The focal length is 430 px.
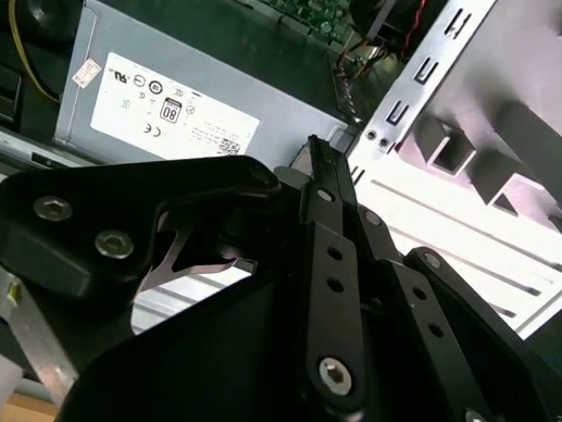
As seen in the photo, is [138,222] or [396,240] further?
[396,240]

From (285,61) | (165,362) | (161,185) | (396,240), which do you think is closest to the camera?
(165,362)

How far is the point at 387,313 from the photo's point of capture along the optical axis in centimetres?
9.3

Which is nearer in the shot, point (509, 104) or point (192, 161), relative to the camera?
point (192, 161)

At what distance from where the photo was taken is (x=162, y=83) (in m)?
0.21

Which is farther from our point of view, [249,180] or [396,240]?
[396,240]

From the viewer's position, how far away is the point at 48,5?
330 mm

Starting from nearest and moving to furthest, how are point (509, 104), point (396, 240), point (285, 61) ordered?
1. point (285, 61)
2. point (509, 104)
3. point (396, 240)

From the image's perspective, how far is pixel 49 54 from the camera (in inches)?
13.23

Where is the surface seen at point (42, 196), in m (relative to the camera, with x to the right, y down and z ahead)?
(-0.043, -0.003, 0.078)

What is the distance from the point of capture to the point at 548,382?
0.09 metres

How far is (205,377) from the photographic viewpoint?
0.06 metres

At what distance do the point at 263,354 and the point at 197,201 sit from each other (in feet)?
0.13

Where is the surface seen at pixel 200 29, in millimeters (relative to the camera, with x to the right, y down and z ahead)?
(-42, -95, 222)

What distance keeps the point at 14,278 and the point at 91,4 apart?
159mm

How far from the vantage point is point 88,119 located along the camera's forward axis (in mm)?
218

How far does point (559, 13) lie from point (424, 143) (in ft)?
0.45

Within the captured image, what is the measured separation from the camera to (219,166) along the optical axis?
0.362ft

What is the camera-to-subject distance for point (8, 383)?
0.41 meters

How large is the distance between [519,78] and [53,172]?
1.200 ft

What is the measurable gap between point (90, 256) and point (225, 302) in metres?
0.02

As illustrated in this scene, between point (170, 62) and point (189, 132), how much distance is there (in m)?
0.04

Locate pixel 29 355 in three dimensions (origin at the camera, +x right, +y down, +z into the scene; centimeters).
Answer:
(-4.3, 2.5, 7.6)
